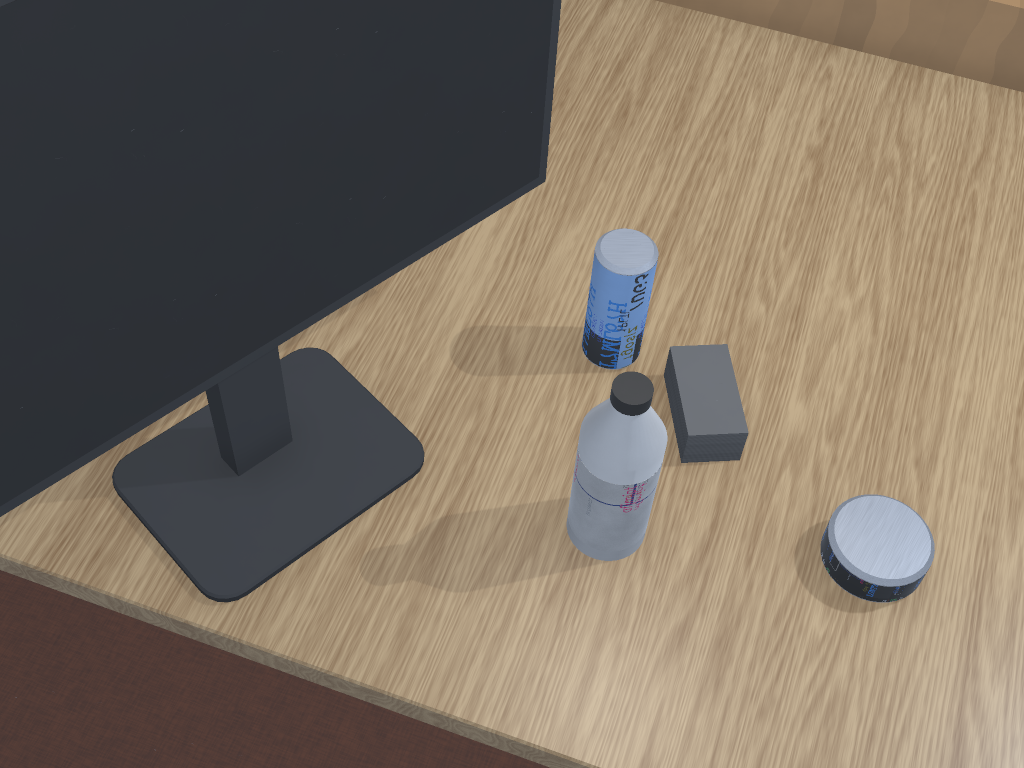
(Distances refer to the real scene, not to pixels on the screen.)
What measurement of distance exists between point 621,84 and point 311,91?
0.649 m

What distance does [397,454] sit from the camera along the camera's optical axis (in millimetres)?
1091

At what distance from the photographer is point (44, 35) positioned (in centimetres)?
66.4

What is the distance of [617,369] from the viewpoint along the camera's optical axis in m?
1.170

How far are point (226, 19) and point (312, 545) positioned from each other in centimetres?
44.9

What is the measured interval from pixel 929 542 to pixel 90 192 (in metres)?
0.684

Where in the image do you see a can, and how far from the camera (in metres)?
(877,548), 1.027 metres

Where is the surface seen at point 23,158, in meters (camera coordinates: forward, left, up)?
(0.703, 0.265, 0.122)

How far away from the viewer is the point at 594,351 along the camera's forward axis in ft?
3.788

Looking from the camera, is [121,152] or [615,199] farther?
[615,199]

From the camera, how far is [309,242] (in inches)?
36.40

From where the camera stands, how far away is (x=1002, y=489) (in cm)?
110.9

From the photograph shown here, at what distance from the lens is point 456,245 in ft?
4.117

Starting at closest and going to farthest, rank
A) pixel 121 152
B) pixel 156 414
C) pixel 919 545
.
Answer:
1. pixel 121 152
2. pixel 156 414
3. pixel 919 545

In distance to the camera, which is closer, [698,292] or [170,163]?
[170,163]

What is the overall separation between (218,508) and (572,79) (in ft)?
2.103

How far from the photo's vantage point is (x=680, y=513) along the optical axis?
3.543 feet

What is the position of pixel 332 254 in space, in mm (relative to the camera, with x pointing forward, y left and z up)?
(953, 132, 95)
